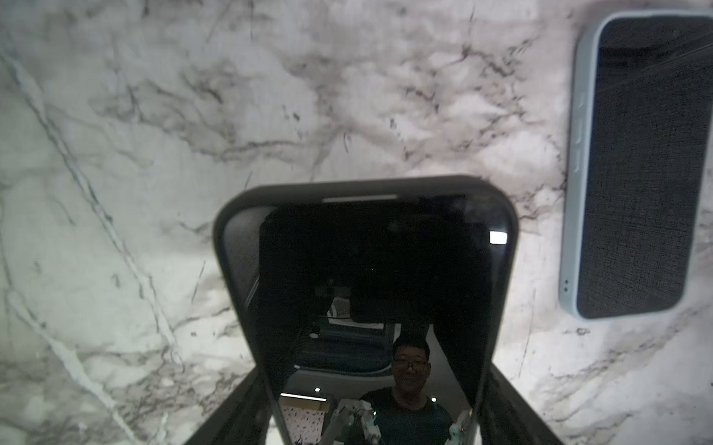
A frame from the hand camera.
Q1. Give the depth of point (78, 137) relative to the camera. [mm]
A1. 123 mm

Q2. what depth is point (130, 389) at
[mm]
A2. 139 mm

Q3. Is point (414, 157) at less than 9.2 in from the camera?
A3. yes

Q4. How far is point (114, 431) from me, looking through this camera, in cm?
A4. 14.1 cm

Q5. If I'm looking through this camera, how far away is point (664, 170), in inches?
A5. 5.1 in

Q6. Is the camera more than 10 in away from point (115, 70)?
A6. no

